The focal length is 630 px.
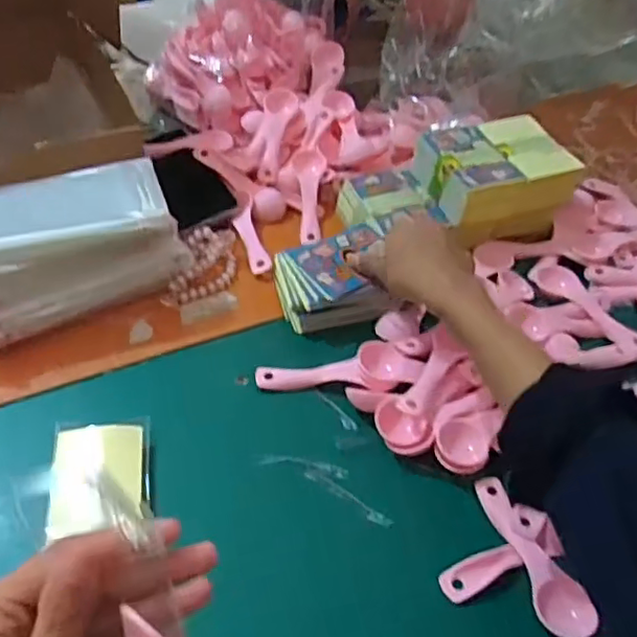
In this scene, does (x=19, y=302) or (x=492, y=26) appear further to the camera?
(x=492, y=26)

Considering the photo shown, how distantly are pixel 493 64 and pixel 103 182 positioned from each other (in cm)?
43.9

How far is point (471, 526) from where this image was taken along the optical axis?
42.6cm

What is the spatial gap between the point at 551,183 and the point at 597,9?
448 millimetres

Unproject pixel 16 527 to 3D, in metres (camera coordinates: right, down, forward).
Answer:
(-0.194, 0.134, 0.387)

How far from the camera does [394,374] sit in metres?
0.495

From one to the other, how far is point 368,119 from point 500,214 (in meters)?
0.213

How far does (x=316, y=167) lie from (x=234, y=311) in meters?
0.192

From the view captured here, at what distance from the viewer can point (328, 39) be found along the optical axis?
2.437 feet

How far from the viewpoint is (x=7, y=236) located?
18.23 inches

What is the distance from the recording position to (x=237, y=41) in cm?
69.3

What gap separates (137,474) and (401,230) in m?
0.261

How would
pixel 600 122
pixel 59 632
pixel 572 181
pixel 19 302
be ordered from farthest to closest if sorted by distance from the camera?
pixel 600 122
pixel 572 181
pixel 19 302
pixel 59 632

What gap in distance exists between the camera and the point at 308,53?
75.1 cm

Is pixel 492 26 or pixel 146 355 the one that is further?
pixel 492 26

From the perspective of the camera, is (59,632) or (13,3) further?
(13,3)

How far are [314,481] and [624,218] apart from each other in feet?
1.415

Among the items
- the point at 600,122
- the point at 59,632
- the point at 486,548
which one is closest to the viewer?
the point at 59,632

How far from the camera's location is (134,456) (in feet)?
1.395

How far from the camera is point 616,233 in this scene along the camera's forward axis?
638 mm

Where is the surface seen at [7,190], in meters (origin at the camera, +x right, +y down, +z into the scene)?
(-0.252, -0.103, 0.506)

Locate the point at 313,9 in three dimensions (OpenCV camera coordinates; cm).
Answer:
(-0.8, -34.0, 72.6)

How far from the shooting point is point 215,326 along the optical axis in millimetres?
538
